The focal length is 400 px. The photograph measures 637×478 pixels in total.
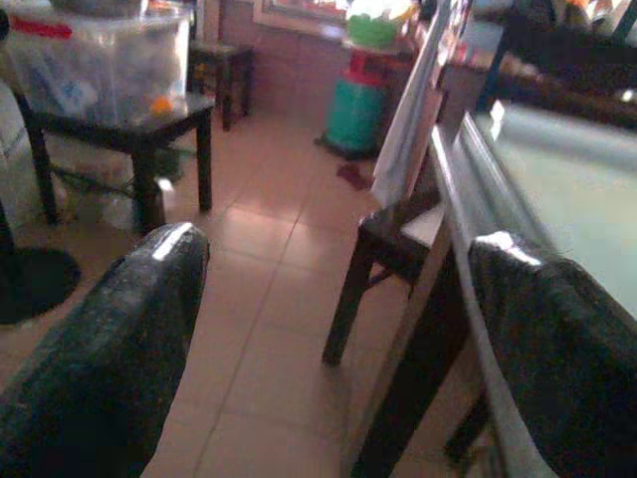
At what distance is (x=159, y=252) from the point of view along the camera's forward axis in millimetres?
80

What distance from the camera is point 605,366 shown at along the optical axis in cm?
6.0

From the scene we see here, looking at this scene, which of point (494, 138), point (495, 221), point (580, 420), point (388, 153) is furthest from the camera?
point (388, 153)

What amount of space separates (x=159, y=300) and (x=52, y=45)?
1.13m

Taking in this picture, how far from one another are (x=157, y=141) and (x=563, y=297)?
3.777ft

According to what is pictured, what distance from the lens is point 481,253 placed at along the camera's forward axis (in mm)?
98

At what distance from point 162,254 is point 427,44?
129.3 centimetres

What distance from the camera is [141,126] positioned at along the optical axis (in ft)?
3.48

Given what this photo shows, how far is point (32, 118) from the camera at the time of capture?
3.502 ft

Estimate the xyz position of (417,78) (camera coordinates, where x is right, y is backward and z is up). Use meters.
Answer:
(0.307, -1.243, 0.478)

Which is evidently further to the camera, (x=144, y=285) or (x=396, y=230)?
(x=396, y=230)

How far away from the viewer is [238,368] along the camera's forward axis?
1.00m

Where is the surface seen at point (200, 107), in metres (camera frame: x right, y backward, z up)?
(-0.366, -1.271, 0.397)

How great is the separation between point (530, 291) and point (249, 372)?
39.31 inches

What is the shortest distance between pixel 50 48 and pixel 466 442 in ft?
4.20

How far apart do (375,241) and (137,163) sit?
67.0cm

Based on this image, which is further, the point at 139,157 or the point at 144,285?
the point at 139,157

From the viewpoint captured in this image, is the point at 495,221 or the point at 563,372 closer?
the point at 563,372

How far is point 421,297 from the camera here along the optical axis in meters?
0.42

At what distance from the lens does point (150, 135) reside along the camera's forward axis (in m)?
1.05

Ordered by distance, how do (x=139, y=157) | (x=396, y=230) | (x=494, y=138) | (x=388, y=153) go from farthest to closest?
(x=388, y=153) > (x=139, y=157) > (x=396, y=230) > (x=494, y=138)

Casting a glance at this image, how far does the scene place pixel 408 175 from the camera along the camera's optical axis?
1.36 m

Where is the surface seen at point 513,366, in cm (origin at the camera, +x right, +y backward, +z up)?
(4.0, -8.3, -2.7)
